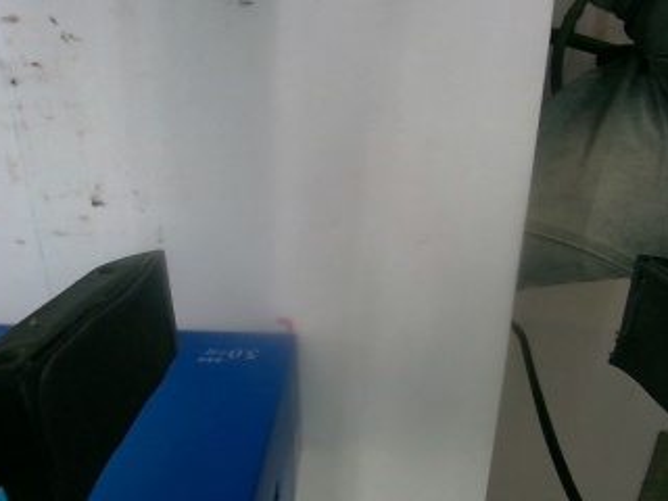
**Let me know the depth of the spot at pixel x=86, y=90.
A. 15.8 centimetres
B. 6.1 centimetres
C. 9.8 centimetres
D. 25.6 centimetres**
D

**Between the white table located at x=326, y=209 and the spot at pixel x=602, y=393, which is at greater depth?
A. the spot at pixel x=602, y=393
B. the white table located at x=326, y=209**
A

**Can you tell how far the blue box located at x=211, y=416 is from the camera?
A. 13.2 centimetres
B. 21.9 centimetres
C. 36.4 centimetres
D. 8.0 centimetres**
B

**Tell me if the spot at pixel x=627, y=253 is nearer to the camera than 20 centimetres.
A. No
B. Yes**
A

**Next, the distance between the blue box located at x=211, y=416 and the white table located at x=326, y=209.
A. 26.0 centimetres
B. 12.8 centimetres
C. 6.3 centimetres
D. 3.1 centimetres**
B

